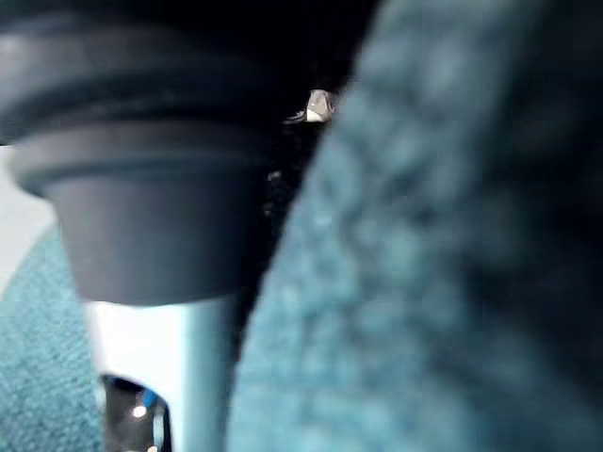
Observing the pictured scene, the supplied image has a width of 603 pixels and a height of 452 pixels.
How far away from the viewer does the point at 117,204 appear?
0.08m

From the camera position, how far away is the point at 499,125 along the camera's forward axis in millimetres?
46

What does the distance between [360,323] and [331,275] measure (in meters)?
0.01

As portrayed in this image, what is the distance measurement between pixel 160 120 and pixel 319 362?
0.222 ft

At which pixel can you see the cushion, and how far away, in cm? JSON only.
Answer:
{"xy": [443, 282], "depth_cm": 4.8}

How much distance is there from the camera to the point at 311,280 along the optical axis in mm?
67

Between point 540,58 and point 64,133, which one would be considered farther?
point 64,133

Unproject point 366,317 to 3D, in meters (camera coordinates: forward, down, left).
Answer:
(0.057, 0.016, -0.015)

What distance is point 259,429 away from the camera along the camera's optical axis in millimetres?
70

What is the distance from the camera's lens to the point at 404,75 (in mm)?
56

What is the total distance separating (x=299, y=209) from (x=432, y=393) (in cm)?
4.7

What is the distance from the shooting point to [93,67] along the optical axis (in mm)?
65

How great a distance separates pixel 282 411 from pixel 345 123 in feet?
0.23

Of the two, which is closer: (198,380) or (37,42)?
(37,42)

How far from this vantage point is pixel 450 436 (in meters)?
0.05

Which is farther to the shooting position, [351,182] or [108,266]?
[108,266]

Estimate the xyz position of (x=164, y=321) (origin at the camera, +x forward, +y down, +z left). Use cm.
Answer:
(10.2, 3.1, 4.7)

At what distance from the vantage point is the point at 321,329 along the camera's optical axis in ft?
0.21
